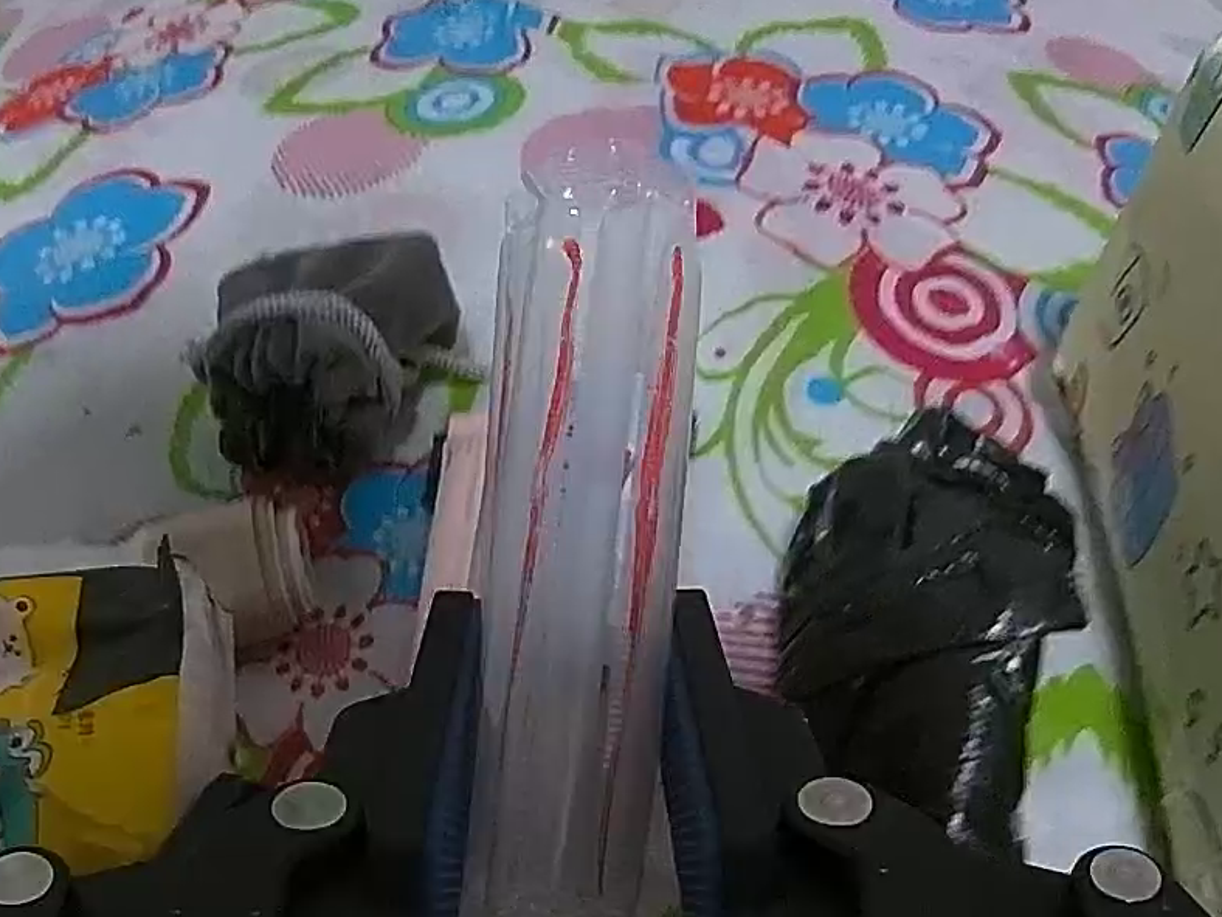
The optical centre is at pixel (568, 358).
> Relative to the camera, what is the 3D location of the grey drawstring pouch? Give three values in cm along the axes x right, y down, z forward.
[-4.8, -0.6, 18.4]
